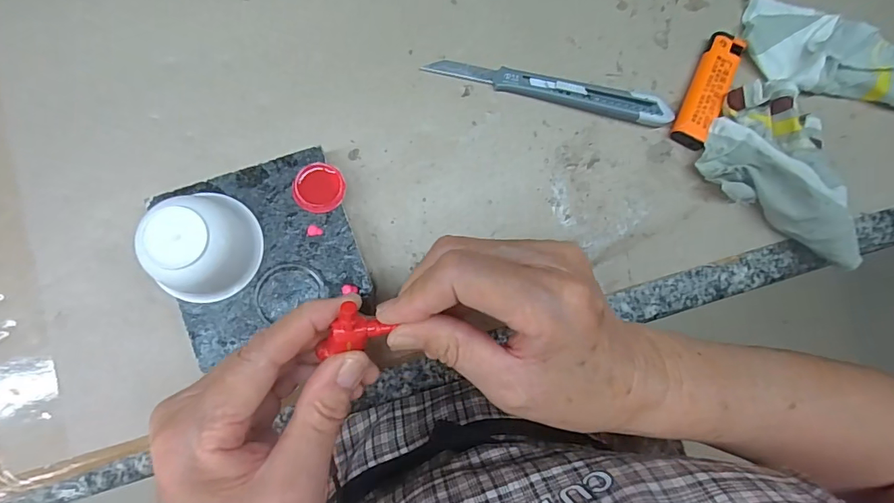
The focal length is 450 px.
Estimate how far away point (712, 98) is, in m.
0.30
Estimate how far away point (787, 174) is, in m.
0.28
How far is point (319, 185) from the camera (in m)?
0.25
